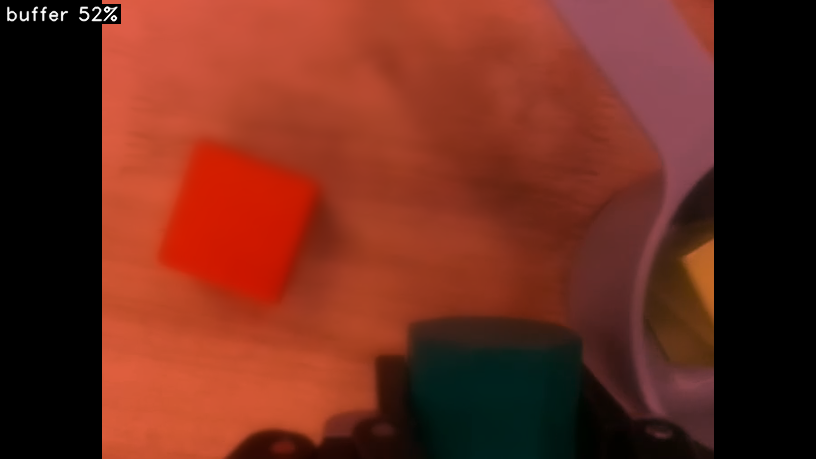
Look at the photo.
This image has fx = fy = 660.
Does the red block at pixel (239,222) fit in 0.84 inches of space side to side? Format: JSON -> {"result": false}
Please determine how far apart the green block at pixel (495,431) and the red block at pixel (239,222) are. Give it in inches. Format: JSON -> {"result_in": 3.1}
